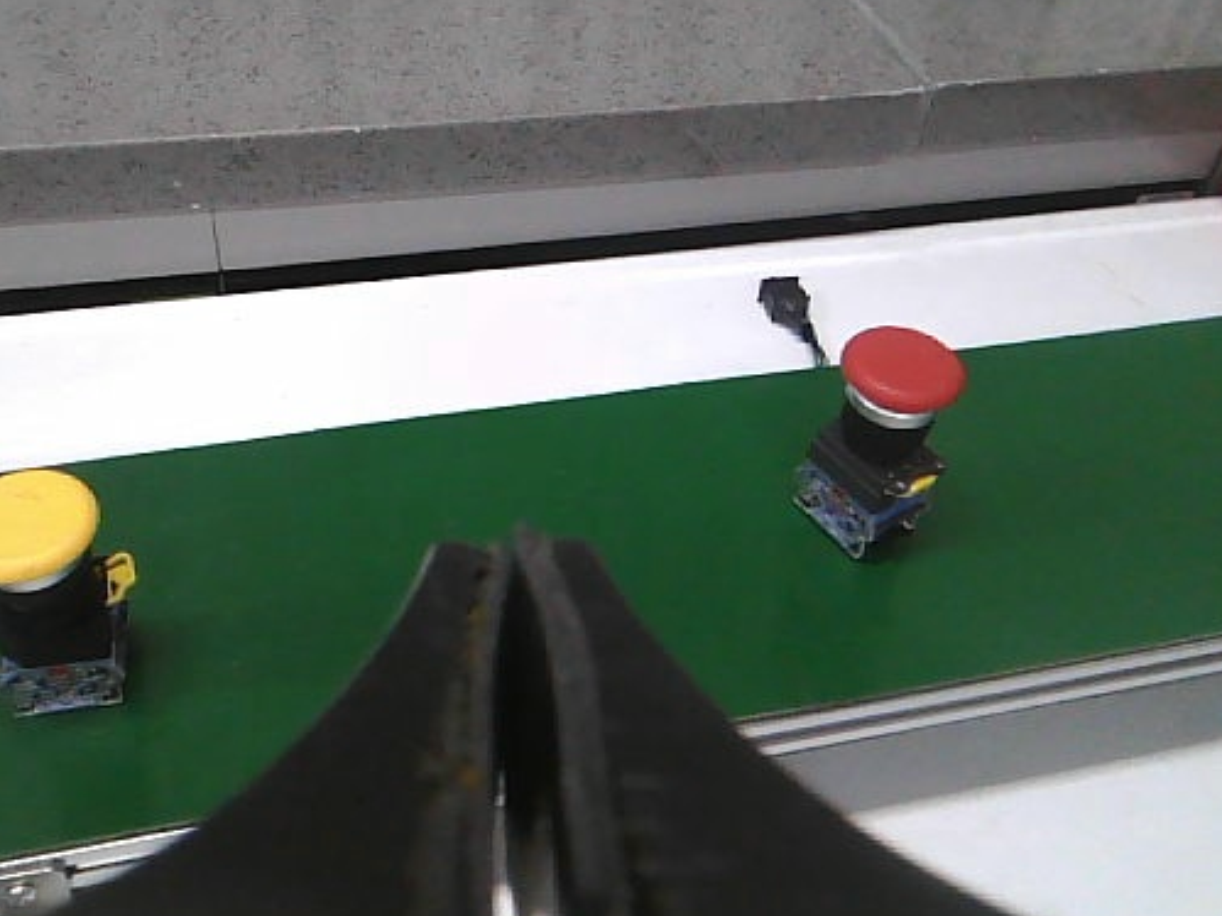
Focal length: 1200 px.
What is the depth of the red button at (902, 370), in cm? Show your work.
Physical span: about 3.8 cm
Opposite edges: (847, 343), (957, 397)
Span in the image = sqrt((957 - 847)^2 + (397 - 343)^2) = 123 px
Distance = focal length * physical span / span in the image = 1200 * 3.8 / 123 = 37.1 cm
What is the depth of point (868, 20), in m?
0.685
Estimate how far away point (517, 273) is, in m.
0.652
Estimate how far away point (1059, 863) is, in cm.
41.1
